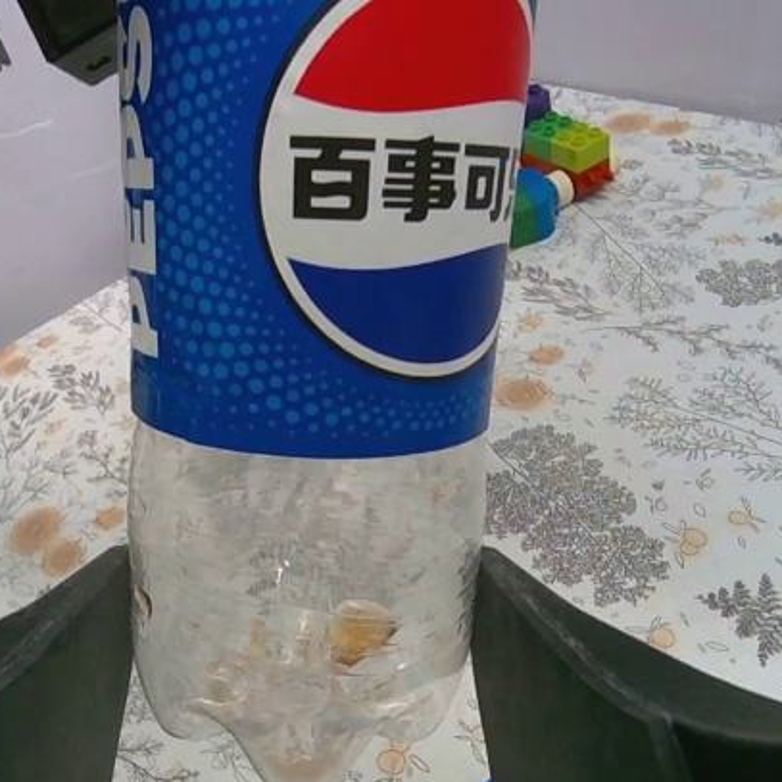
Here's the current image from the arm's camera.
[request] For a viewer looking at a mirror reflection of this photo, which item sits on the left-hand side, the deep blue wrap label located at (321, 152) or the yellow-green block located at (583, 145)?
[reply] the yellow-green block
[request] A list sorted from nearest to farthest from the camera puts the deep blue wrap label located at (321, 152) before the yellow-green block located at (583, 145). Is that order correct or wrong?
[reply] correct
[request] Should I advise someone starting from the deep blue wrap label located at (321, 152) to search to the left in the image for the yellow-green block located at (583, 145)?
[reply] no
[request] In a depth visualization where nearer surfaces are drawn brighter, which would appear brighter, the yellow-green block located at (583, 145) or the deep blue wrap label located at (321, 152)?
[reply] the deep blue wrap label
